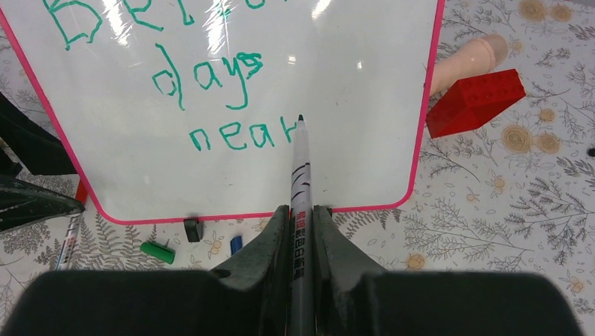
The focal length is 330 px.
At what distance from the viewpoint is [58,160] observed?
0.34 meters

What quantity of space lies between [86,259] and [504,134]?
54.1 centimetres

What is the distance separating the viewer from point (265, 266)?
3.16 inches

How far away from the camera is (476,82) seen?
32.7 centimetres

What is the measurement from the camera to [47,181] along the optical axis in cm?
40.8

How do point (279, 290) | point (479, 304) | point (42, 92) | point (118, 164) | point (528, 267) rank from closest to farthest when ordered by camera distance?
point (479, 304), point (279, 290), point (42, 92), point (118, 164), point (528, 267)

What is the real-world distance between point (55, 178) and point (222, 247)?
0.23 metres

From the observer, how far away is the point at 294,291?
0.10 m

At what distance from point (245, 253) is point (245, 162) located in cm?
24.5

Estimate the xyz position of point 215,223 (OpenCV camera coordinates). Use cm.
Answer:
(-9.9, 6.7, 39.2)

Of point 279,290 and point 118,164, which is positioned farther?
point 118,164

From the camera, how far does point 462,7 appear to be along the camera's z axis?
462 millimetres

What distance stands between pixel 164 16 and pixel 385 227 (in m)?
0.31

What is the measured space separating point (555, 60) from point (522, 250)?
0.27m

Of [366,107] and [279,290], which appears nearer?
[279,290]

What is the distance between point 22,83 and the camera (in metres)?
0.44

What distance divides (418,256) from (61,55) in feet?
1.33

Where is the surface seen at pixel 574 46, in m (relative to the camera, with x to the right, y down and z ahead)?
(0.386, -0.169, 0.444)

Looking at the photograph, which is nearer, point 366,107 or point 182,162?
point 366,107

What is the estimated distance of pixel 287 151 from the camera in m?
0.33

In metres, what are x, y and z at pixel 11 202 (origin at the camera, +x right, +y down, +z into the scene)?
(-0.254, 0.031, 0.289)

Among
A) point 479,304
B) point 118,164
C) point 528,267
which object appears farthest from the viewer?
point 528,267

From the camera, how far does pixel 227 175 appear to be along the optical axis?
34.0cm
